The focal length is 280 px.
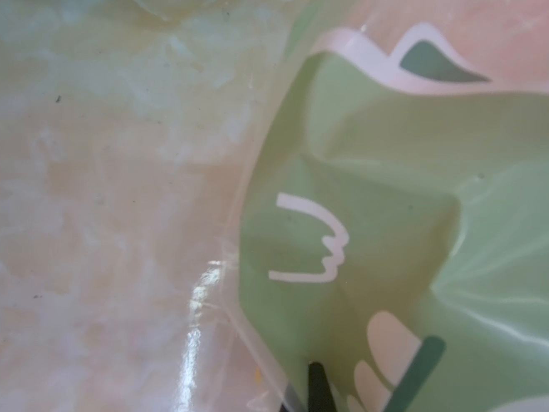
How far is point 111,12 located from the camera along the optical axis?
13.8cm

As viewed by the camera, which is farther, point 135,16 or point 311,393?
point 135,16

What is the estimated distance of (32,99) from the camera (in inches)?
5.26

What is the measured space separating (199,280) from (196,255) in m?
0.010

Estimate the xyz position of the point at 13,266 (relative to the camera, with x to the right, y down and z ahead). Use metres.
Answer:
(-0.105, 0.023, 0.127)

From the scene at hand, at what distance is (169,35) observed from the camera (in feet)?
0.450

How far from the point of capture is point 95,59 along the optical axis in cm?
13.6

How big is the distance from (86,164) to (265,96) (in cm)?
8.2

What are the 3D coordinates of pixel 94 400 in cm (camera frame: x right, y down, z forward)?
(-7.3, 7.6, 12.3)

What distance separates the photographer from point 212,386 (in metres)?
0.123

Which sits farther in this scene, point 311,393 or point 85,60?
point 85,60

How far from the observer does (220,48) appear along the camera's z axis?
137 mm

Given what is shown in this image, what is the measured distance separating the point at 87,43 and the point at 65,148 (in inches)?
1.74

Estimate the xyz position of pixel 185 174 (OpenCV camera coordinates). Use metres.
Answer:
(-0.039, -0.013, 0.132)

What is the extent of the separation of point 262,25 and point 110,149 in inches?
3.42

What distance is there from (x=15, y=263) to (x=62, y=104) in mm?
65

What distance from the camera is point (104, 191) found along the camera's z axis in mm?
131

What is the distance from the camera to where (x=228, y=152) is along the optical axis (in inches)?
5.22

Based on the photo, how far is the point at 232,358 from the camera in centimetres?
12.4
